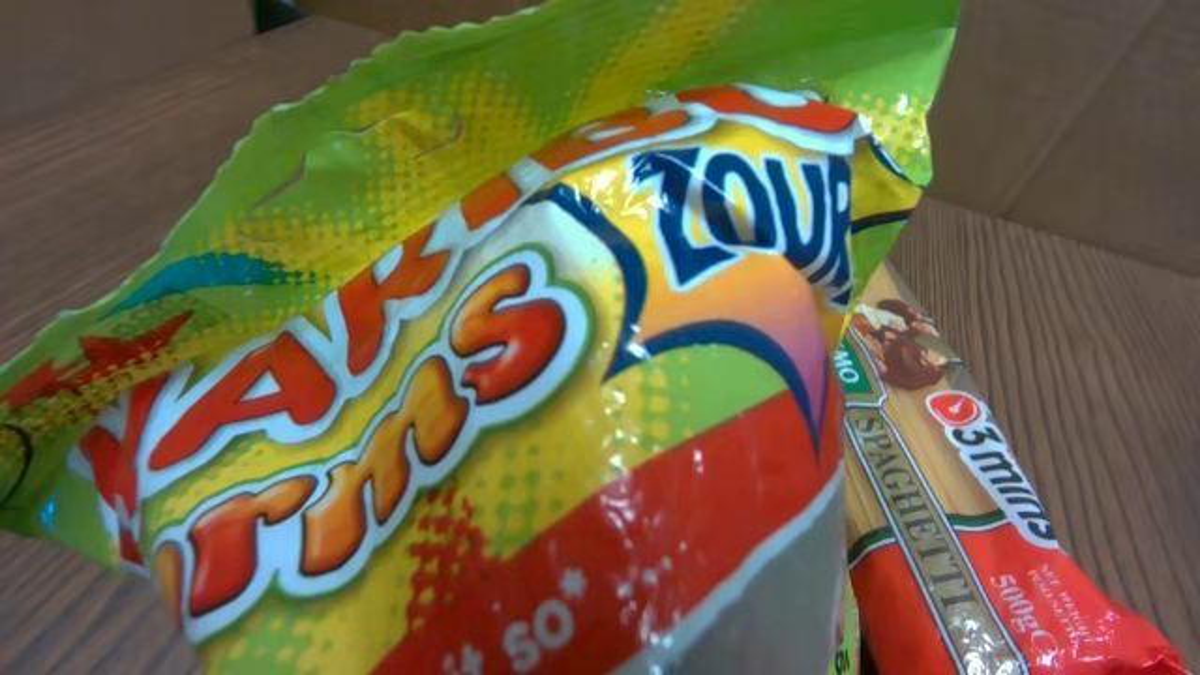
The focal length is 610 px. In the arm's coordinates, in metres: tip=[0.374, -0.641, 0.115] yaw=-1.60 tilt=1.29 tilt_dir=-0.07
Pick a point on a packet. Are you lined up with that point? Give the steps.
Packet: at (1005, 612)
Going straight down, the gripper lands at: (595, 554)
Gap right in the picture ≈ 0.124 m
Gap up in the picture ≈ 0.026 m (measured parallel to the ground, though from here the point appears below the landing spot)
Picture right, in the arm's axes = (cos(yaw), sin(yaw)) = (cos(-1.60), sin(-1.60)) = (-0.029, -1.000)
Picture up, in the arm's axes = (-sin(yaw), cos(yaw)) = (1.000, -0.029)
Move = gap right * picture right + gap up * picture up = 0.124 * (-0.029, -1.000) + 0.026 * (1.000, -0.029) = (0.022, -0.125) m
Target = tip + move = (0.374, -0.641) + (0.022, -0.125) = (0.396, -0.766) m
Length of the move = sqrt(0.022^2 + (-0.125)^2) = 0.127 m
Lined up (within 0.02 m)? 0.127 >= 0.02, so no
